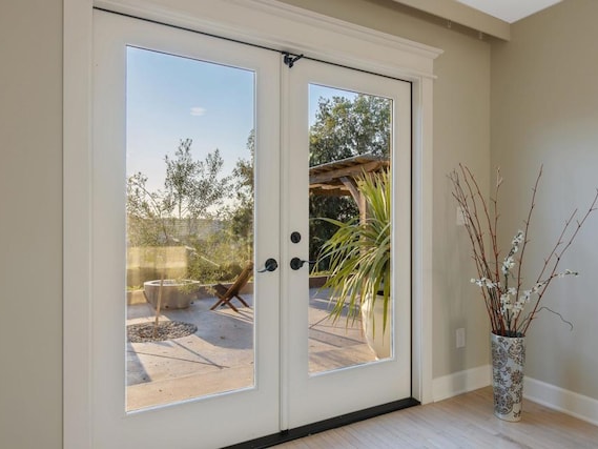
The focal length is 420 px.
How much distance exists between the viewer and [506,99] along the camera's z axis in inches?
119

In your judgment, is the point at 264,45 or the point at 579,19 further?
the point at 579,19

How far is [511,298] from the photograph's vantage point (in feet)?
9.61

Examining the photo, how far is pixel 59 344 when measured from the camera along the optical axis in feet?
5.57

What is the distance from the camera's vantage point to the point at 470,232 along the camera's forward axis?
296 centimetres

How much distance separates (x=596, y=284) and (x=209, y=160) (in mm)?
2373

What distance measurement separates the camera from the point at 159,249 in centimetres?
199

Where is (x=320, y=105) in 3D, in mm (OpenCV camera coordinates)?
(121, -688, 2438)

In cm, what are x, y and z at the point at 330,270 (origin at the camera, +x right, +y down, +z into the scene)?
(18, 27, 247)

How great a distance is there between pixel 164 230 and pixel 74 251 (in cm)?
41

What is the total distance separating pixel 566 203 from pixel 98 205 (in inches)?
107

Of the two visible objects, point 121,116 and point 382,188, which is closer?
point 121,116

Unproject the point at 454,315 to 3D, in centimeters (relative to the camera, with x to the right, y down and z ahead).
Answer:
(108, 63, 293)

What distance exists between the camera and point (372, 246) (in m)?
2.69

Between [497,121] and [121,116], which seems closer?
[121,116]

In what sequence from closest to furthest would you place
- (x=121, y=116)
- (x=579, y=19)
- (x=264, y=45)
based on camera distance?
(x=121, y=116) → (x=264, y=45) → (x=579, y=19)

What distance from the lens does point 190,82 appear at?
2064 mm

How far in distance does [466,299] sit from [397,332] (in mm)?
625

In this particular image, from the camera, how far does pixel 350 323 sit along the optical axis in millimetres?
2549

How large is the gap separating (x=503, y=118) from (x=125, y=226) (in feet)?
8.67

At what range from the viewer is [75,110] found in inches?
67.7

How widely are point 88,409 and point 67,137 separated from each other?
113 centimetres

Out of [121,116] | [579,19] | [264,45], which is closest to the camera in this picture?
[121,116]
